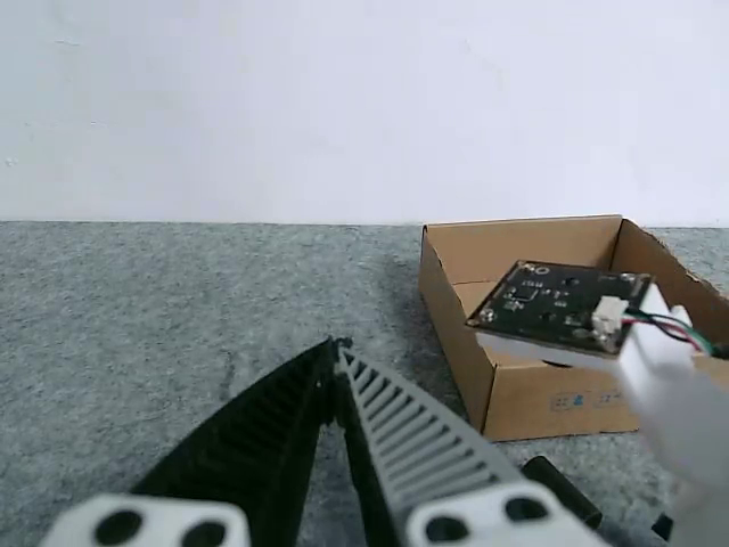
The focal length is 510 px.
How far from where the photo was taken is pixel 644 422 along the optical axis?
0.128 metres

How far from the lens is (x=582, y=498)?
0.218m

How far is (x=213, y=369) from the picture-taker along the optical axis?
0.994 feet

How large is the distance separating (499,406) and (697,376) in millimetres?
121

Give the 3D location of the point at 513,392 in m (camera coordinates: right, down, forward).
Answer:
(0.069, 0.055, 0.239)

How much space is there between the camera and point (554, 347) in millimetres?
128

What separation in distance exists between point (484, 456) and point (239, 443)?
42 millimetres

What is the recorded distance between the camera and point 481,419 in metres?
0.250

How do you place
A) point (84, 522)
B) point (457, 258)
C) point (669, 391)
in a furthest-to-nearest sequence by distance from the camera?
point (457, 258) > point (669, 391) > point (84, 522)

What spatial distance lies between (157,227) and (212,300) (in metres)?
0.136

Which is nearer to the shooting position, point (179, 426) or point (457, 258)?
point (179, 426)

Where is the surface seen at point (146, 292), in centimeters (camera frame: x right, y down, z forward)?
(-15.8, 1.3, 37.2)

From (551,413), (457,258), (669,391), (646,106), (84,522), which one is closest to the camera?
(84,522)

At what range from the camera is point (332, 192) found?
45.6cm

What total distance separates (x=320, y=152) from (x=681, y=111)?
11.68 inches

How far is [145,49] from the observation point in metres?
0.398

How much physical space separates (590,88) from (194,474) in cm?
42.6

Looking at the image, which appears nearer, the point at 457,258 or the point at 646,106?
the point at 457,258

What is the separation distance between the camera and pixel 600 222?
36.9 centimetres

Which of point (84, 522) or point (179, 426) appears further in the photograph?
point (179, 426)

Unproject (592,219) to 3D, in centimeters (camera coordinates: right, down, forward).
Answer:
(16.2, -3.9, 36.6)

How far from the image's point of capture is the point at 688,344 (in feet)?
0.439

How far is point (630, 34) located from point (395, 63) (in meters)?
0.178
